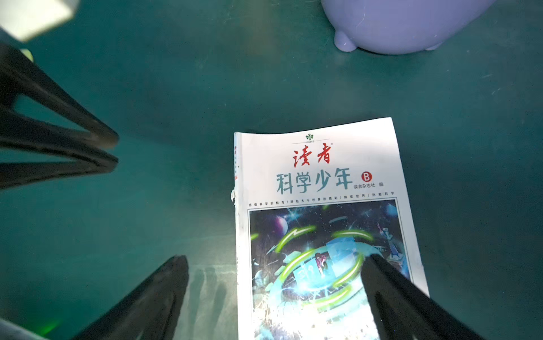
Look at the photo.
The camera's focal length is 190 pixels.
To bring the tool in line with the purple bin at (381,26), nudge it right.
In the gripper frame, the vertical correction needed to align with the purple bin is 12.0 cm up.
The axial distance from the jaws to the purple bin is 19.6 cm.
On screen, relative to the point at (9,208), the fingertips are lower.
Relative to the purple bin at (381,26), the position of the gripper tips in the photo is lower.
